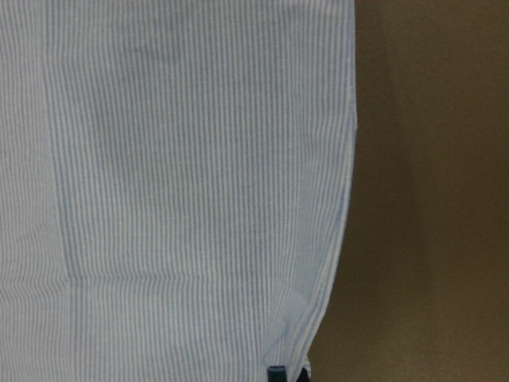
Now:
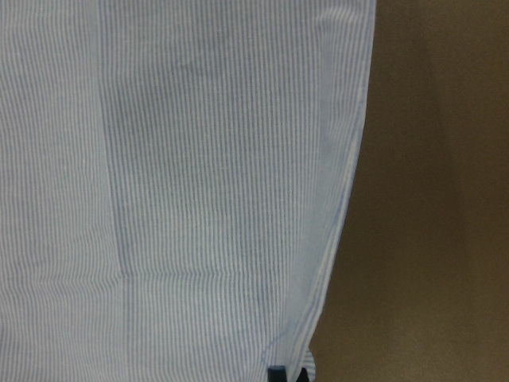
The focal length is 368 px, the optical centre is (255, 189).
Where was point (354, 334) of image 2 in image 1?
[321, 343]
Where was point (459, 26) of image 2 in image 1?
[437, 13]
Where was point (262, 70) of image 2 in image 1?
[225, 55]
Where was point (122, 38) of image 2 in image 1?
[70, 16]
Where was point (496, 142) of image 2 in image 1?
[474, 140]
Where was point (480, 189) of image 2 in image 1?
[456, 189]
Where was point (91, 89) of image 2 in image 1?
[36, 72]
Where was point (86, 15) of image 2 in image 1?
out of view
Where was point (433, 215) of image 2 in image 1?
[406, 216]
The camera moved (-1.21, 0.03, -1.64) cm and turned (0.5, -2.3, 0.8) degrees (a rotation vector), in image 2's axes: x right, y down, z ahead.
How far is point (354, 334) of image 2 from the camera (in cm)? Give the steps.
In image 1: (321, 343)
Lens distortion: small
Without the rotation = (321, 343) rotated by (-0.5, 2.3, -0.8) degrees = (339, 347)
Disparity in x = 339 - 354 = -15 px
Pixels from centre = 339 - 255 = 84 px
Depth = (focal length * move right - pixels from centre * move ahead) / disparity = (368 * (-1.21) - 84 * (-1.64)) / (-15) = (-445.28 - (-137.76)) / (-15) = -307.52 / (-15) = 20.5 cm
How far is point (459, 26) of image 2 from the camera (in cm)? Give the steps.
In image 1: (437, 13)
Lens distortion: small
Without the rotation = (437, 13) rotated by (-0.5, 2.3, -0.8) degrees = (452, 11)
Disparity in y = 11 - 26 = -15 px
Pixels from centre = 11 - 189 = -178 px
Depth = (focal length * move down - pixels from centre * move ahead) / disparity = (368 * 0.03 - (-178) * (-1.64)) / (-15) = (11.04 - 291.92) / (-15) = -280.88 / (-15) = 18.7 cm
